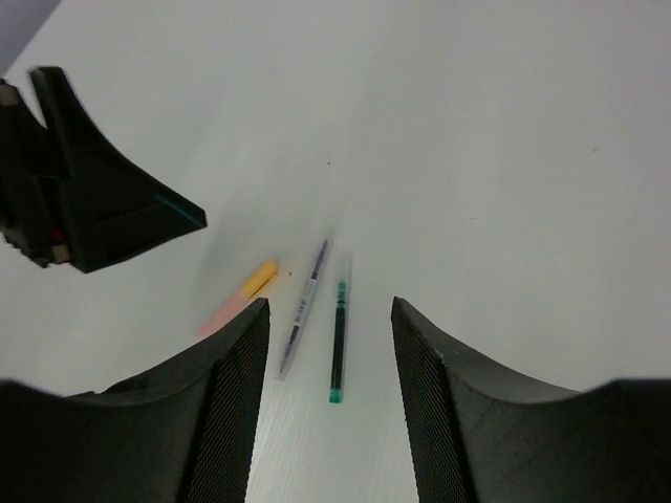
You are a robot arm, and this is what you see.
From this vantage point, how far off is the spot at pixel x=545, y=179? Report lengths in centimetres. 42.2 centimetres
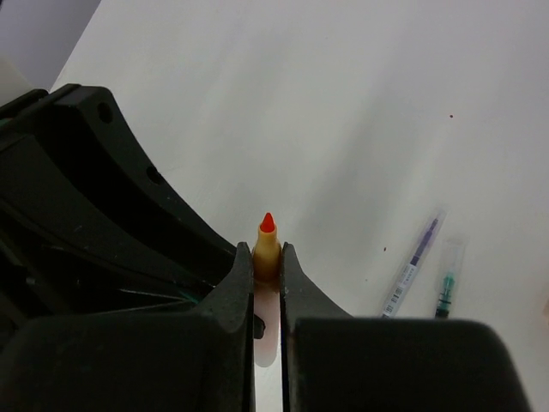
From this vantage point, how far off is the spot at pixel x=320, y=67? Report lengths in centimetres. 36.1 centimetres
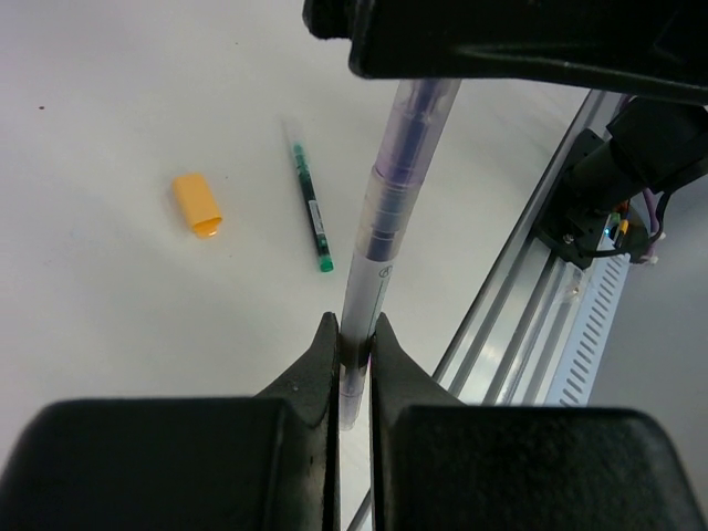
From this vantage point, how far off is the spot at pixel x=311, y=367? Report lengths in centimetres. 9.5 centimetres
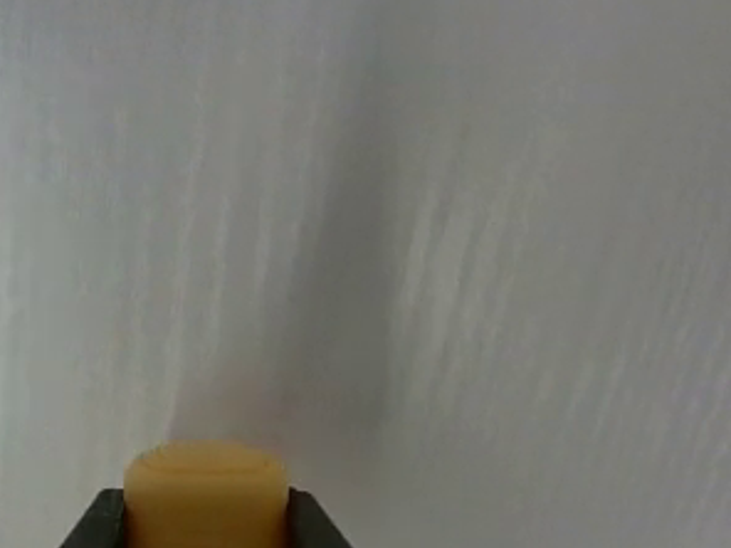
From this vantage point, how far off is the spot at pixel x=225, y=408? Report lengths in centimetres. 16.2 centimetres
